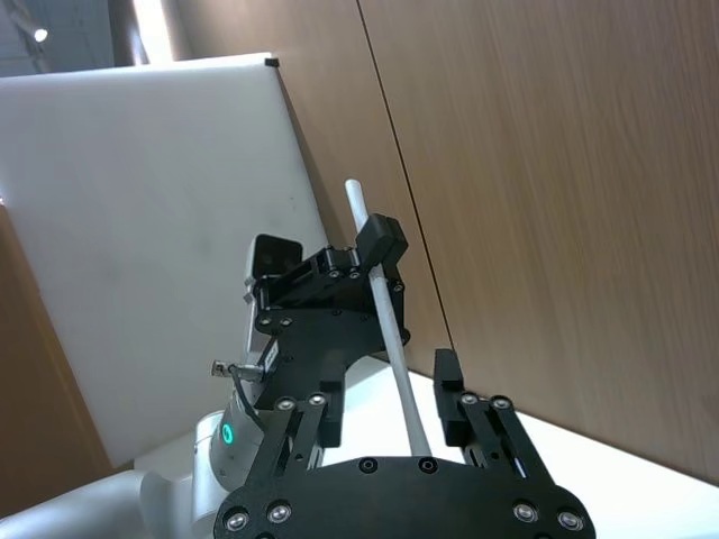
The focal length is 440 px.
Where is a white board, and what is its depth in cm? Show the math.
Pixel: (143, 174)
Edges: (36, 278), (312, 196)
Size in the image = sqrt((312 - 36)**2 + (278 - 196)**2) = 288 px
True size ~ 54.2 cm
Depth = focal length * true size / size in the image = 440 * 54.2 / 288 = 82.8 cm
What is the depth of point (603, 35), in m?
0.362
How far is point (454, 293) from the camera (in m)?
0.660
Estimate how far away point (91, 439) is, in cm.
79.4
